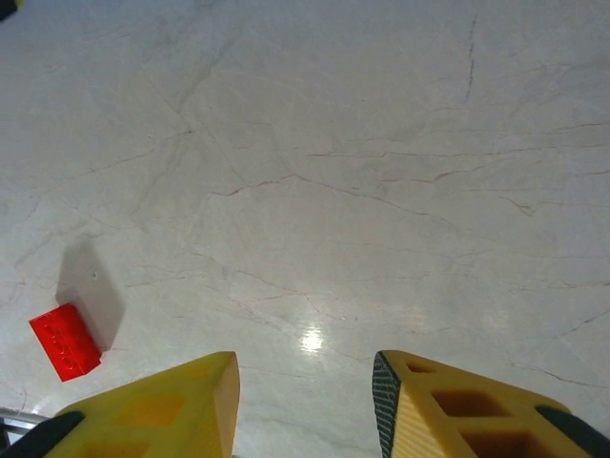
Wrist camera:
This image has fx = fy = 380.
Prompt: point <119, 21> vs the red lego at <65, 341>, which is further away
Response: The red lego at <65, 341>.

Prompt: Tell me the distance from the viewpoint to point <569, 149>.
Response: 205 mm.

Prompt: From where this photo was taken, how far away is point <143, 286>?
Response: 313 mm.

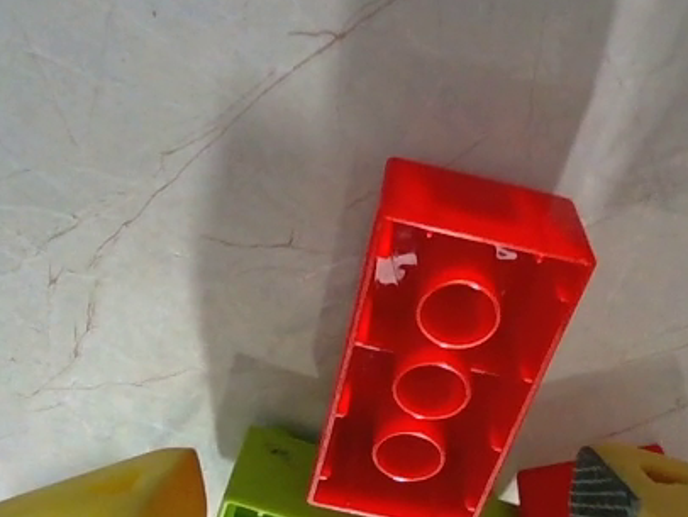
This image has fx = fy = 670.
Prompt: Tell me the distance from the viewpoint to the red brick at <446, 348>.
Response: 104 mm.

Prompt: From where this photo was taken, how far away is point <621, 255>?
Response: 117 mm.

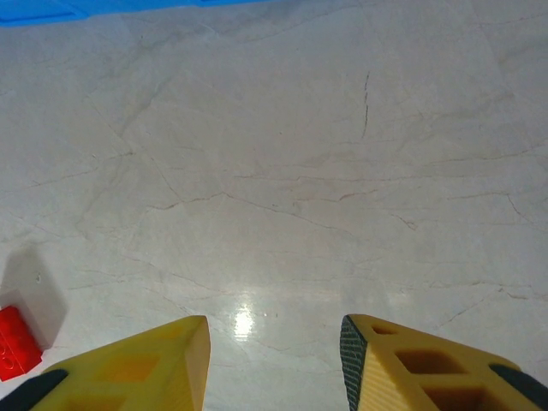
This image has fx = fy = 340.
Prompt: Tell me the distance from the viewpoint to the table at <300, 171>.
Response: 251 mm.

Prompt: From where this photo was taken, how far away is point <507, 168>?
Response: 226 mm.

